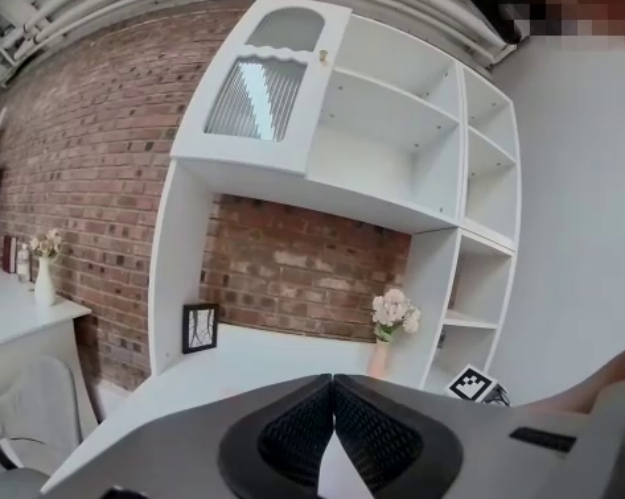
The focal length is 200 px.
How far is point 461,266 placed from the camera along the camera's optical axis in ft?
2.243

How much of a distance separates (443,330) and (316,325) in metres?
0.545

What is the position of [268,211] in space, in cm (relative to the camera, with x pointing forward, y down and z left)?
(71.1, -13.5, 15.5)

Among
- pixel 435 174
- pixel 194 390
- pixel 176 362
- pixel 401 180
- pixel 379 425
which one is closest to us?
pixel 379 425

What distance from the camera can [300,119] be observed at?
398mm

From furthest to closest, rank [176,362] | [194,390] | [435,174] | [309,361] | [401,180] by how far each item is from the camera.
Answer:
[401,180], [309,361], [435,174], [176,362], [194,390]

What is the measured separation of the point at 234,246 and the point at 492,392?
788 mm

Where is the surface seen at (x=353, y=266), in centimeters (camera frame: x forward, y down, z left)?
(73.4, 6.1, -15.3)

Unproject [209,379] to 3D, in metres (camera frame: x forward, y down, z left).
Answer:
(0.424, 0.324, 0.275)

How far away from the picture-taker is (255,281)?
0.701 meters

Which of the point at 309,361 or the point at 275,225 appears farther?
the point at 275,225

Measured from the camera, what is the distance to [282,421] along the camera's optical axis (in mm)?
58

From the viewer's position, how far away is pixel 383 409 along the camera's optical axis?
2.31 inches

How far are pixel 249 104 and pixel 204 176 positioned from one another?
0.206 metres

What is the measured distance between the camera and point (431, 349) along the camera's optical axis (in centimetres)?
43.4

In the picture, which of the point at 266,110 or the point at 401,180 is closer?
the point at 266,110

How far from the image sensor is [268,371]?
0.523 m

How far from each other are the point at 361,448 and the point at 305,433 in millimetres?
28

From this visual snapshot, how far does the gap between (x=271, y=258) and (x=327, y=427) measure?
648mm

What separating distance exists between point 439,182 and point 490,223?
0.295 m

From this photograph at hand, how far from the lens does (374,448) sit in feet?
0.186

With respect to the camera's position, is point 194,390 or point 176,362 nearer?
point 194,390

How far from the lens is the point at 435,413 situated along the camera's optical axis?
0.050 meters
